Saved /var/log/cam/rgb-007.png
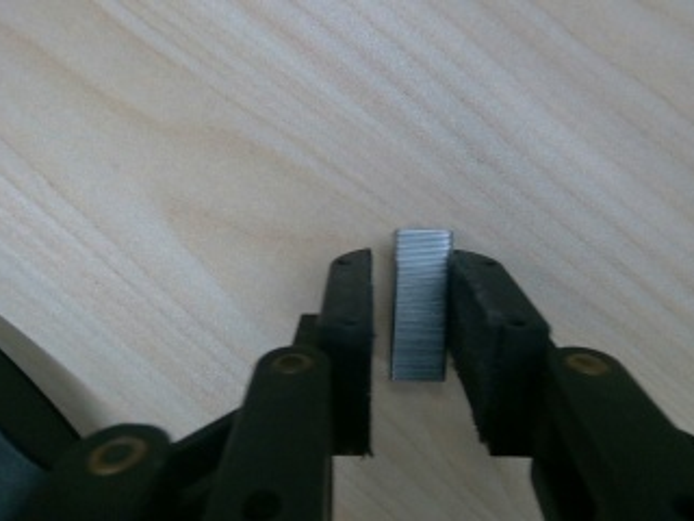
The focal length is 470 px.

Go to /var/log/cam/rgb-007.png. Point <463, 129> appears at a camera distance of 11 centimetres.
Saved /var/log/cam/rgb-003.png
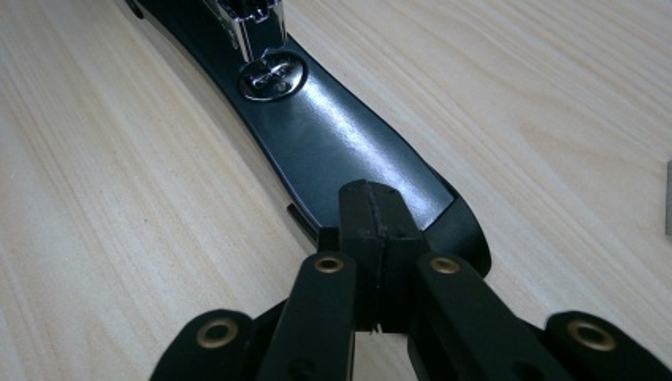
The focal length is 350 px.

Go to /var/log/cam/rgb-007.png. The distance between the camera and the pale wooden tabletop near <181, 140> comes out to 12 centimetres.
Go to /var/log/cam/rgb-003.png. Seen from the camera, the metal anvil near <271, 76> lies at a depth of 14 centimetres.
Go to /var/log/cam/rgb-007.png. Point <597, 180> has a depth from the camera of 11 centimetres.
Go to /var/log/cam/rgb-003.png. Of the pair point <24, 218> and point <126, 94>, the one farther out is point <126, 94>.
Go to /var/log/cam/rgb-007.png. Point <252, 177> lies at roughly 12 centimetres from the camera.
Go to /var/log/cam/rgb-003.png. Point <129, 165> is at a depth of 14 centimetres.
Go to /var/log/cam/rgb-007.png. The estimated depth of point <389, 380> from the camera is 12 centimetres.
